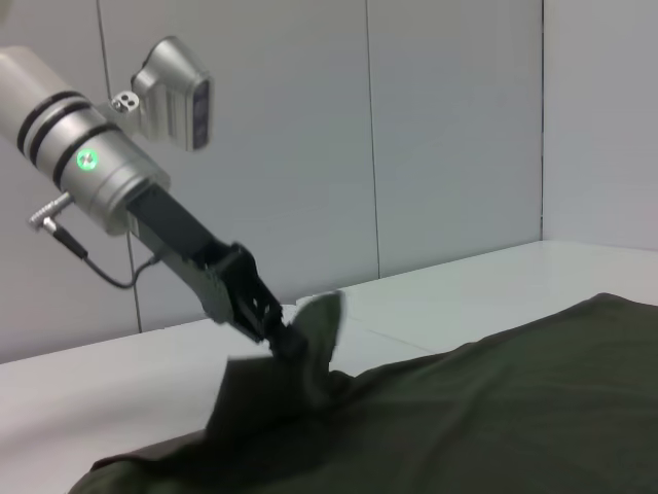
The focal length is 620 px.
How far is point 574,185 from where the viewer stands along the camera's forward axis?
113.7 centimetres

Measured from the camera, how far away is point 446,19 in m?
1.019

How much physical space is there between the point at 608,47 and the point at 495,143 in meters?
0.233

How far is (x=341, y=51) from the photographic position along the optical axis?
3.016ft

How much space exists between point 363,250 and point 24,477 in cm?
62.9

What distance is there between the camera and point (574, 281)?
2.950ft

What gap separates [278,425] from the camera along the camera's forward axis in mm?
492

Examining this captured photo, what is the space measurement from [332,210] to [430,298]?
8.16 inches

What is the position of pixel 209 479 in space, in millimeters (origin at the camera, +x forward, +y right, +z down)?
(420, -84, 154)

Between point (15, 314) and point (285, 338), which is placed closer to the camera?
point (285, 338)

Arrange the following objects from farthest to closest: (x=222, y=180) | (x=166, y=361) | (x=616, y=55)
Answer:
(x=616, y=55)
(x=222, y=180)
(x=166, y=361)

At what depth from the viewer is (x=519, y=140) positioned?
114.7 centimetres

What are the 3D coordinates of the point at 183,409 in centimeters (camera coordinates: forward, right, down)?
(54.9, -13.3, 14.1)

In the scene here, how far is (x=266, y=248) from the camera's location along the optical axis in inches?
35.32

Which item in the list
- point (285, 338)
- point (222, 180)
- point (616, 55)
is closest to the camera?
point (285, 338)

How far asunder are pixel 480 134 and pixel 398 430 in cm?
74.0

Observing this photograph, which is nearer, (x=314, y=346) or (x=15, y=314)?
(x=314, y=346)

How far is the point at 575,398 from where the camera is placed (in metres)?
0.510

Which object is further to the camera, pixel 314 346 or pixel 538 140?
pixel 538 140

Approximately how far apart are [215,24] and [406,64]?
0.323 meters

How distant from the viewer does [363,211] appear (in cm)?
98.4

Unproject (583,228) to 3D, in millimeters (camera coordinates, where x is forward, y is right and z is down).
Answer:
(1142, 452, -36)

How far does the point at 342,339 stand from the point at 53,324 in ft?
1.140
